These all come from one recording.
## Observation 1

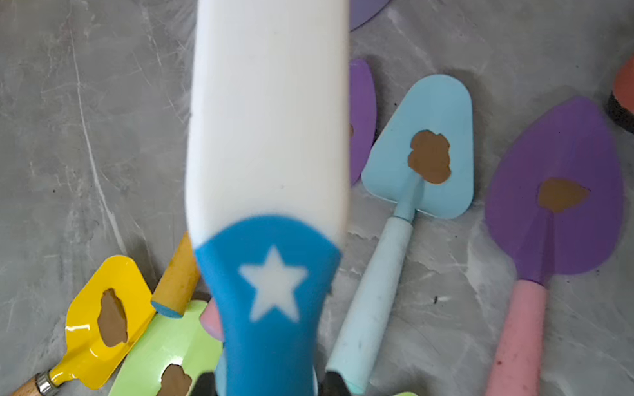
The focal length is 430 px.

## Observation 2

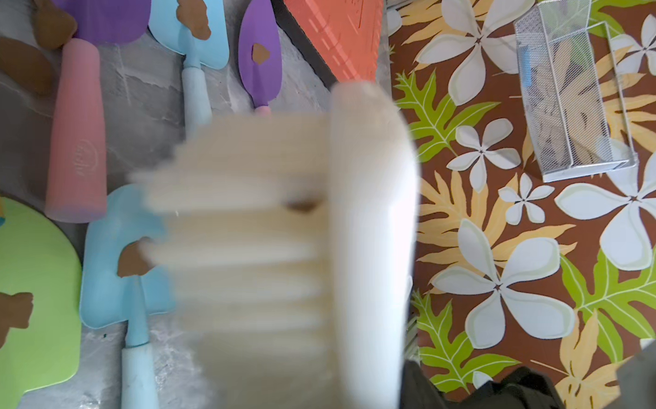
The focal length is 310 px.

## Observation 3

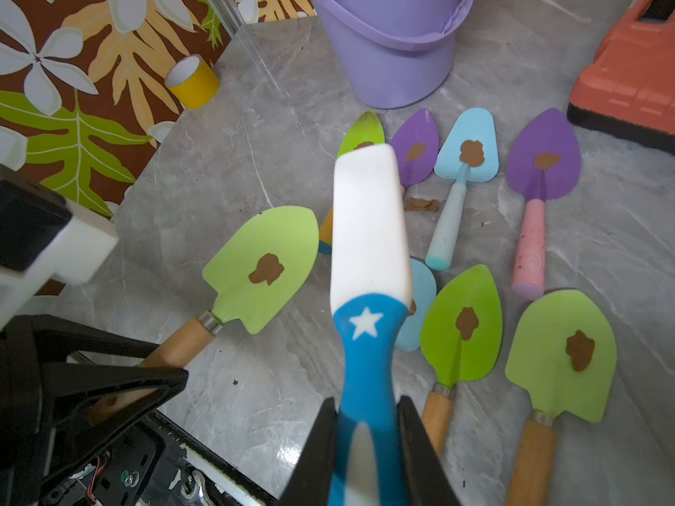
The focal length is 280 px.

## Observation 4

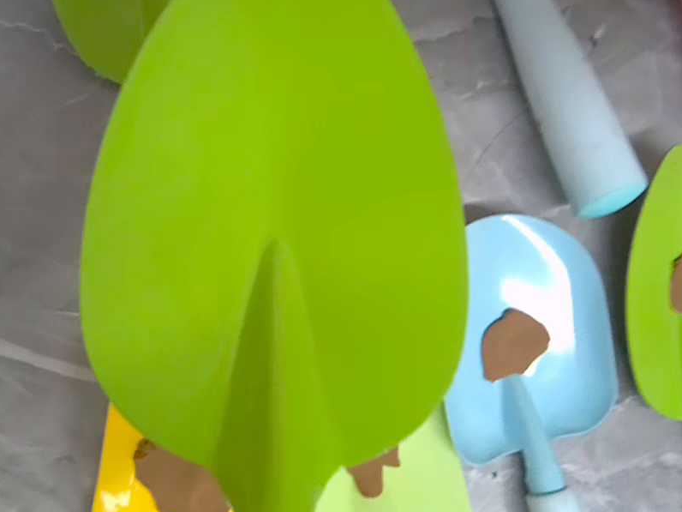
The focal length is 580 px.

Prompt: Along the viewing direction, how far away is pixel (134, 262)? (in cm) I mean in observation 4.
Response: about 9.5 centimeters

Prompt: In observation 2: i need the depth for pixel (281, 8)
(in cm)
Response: about 34.7 centimeters

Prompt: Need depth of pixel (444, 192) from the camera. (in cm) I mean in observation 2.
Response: about 70.6 centimeters

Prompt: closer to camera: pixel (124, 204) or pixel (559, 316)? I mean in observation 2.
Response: pixel (124, 204)

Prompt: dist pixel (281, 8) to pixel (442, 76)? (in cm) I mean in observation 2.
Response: about 49.6 centimeters

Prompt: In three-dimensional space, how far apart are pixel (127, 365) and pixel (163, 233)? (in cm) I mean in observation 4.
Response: about 2.2 centimeters

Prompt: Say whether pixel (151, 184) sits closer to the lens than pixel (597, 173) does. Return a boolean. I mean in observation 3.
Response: false

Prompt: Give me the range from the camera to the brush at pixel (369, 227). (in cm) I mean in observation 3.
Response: about 12.6 centimeters

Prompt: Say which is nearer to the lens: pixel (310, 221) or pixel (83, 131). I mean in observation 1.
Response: pixel (310, 221)

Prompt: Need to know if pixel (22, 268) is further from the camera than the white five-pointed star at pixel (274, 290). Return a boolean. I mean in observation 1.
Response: true

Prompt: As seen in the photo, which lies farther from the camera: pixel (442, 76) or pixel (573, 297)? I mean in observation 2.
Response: pixel (442, 76)

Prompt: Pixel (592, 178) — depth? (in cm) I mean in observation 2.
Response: about 55.3 centimeters

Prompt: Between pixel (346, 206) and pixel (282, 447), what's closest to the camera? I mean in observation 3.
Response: pixel (346, 206)

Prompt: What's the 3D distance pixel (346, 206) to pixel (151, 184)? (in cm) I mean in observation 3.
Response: about 56.4 centimeters

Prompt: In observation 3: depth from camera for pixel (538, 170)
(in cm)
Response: about 29.6 centimeters

